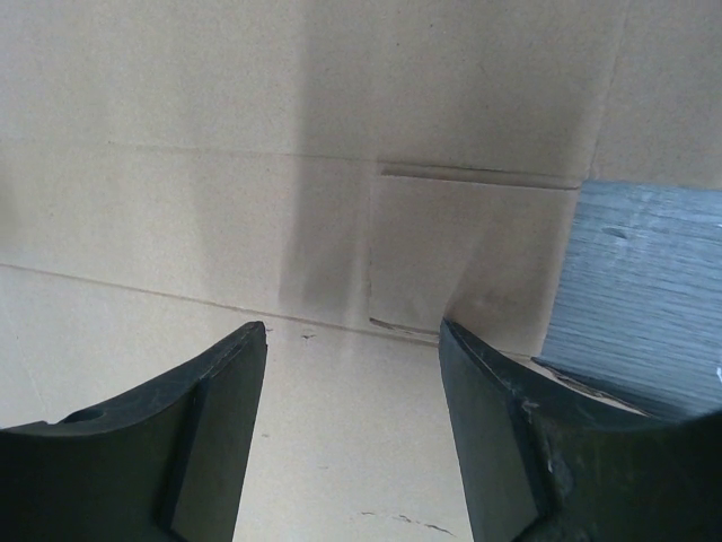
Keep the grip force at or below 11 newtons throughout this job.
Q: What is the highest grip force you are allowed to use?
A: The highest grip force I may use is 11 newtons.
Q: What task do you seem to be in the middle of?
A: I seem to be handling or folding a piece of creased cardboard.
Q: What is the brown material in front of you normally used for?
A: Making boxes and packaging
Q: Which has more distance from the camera: the spot at pixel <420, 444> or the slit at <474, 173>?
A: The spot at pixel <420, 444>
Q: From where this photo was taken, how far away is the spot at pixel <539, 335>?
A: 141 mm
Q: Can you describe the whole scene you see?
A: Plain brown cardboard with fold lines and cut edges fills most of the view, and a blue-grey surface shows beside it on the right. Two dark gripper fingers reach in from the lower left and lower right. There are a few small dark marks on the cardboard near the bottom.
